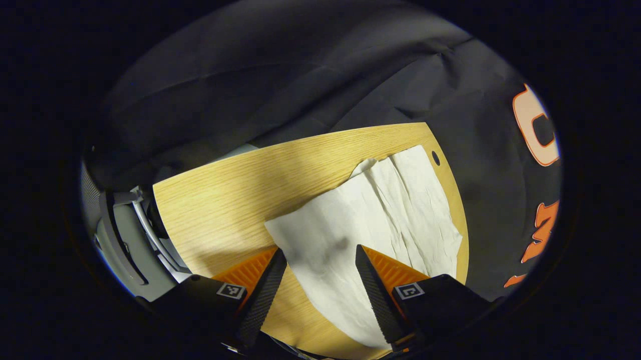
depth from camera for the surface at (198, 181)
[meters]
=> 0.133 m.
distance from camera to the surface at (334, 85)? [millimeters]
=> 401 mm.
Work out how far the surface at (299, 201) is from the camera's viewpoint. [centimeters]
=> 17.8 cm.
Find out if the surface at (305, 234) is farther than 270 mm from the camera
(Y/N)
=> N.
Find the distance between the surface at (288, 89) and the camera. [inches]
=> 15.0 in.
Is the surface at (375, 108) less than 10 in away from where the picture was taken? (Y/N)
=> N.
